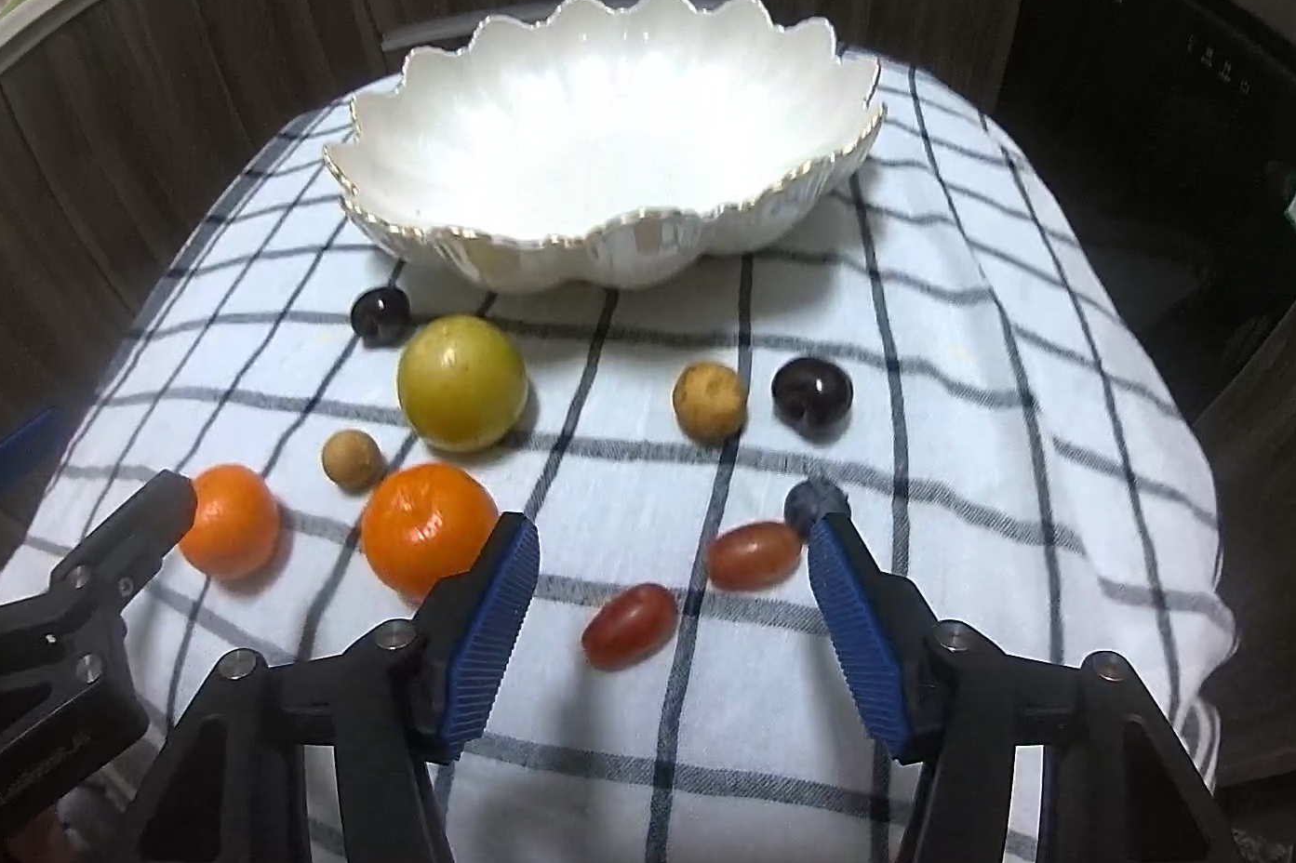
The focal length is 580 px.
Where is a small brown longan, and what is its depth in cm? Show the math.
Position in the image: (709, 396)
Endpoints: (709, 362), (709, 444)
Span in pixels = 444 - 362 = 82 px
Real span ≈ 2.8 cm
Distance from the camera = focal length × real span / span in pixels = 580 × 2.8 / 82 = 19.8 cm
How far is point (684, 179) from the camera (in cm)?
29.4
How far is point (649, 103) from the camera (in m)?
0.352
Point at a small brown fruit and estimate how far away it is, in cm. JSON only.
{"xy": [352, 459], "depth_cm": 18.2}
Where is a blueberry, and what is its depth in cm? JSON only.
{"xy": [812, 497], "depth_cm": 17.1}
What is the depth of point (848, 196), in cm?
28.4
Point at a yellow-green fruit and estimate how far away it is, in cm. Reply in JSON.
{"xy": [460, 379], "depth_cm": 17.8}
